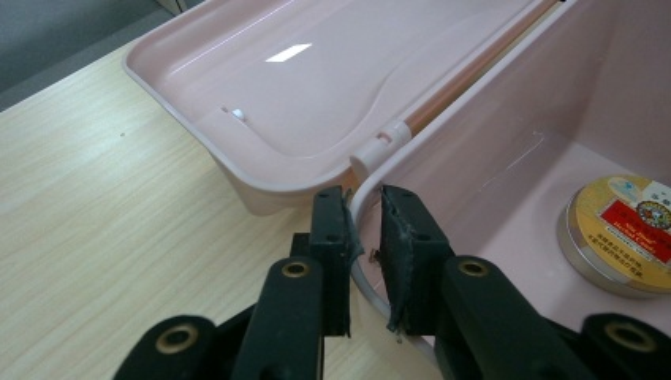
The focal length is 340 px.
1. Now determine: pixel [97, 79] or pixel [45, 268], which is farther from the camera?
pixel [97, 79]
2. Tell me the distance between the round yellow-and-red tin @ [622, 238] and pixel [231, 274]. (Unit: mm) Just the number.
238
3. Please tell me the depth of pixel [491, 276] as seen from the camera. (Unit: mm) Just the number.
67
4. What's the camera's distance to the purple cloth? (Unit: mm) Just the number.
Purple cloth not visible.
